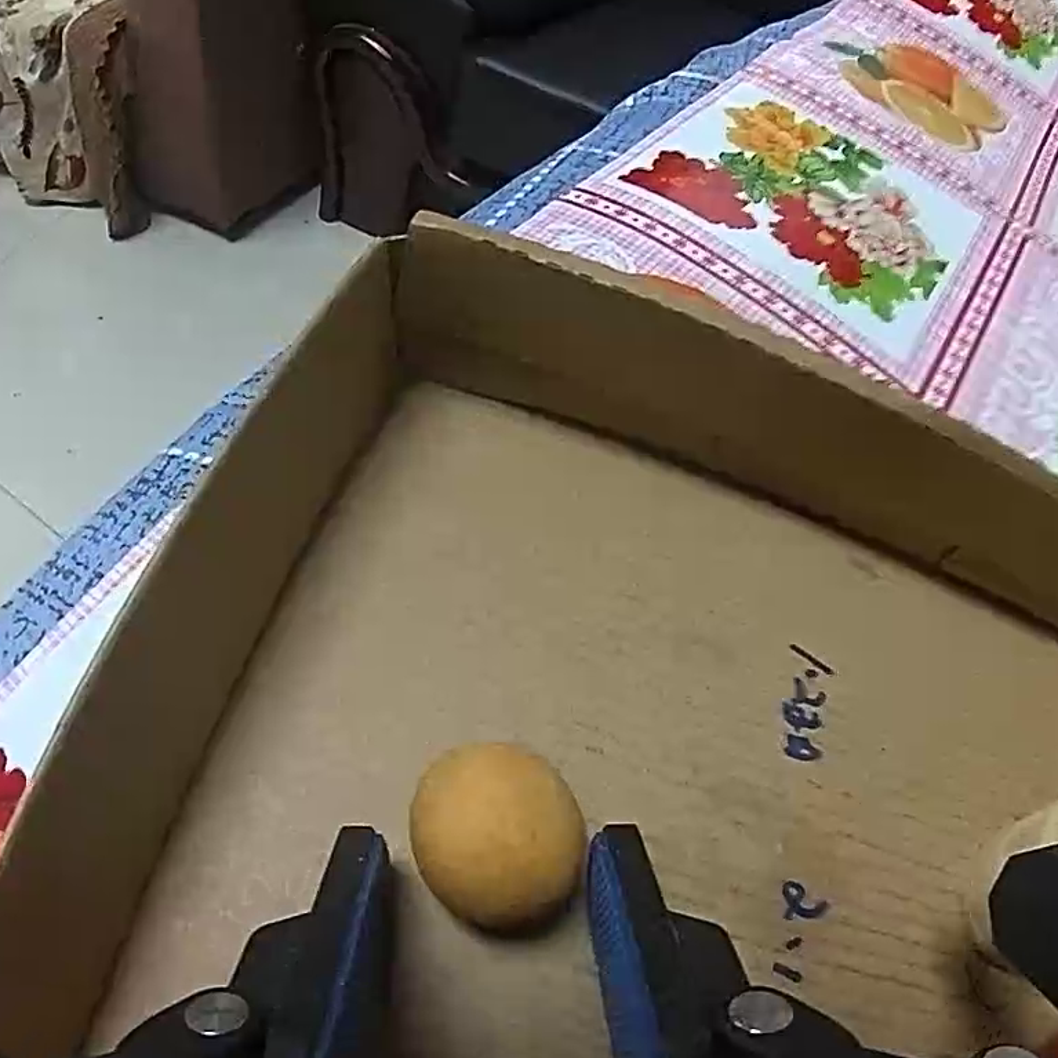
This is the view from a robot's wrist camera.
<question>Which way does the cardboard box located at 751,446 travel if it's shoved outward, away from the photo's middle, left or right?
(a) left
(b) right</question>
<answer>b</answer>
<question>Where, right or left, would the cardboard box located at 751,446 be in a left-right mirrored copy of the picture?
(a) right
(b) left</question>
<answer>b</answer>
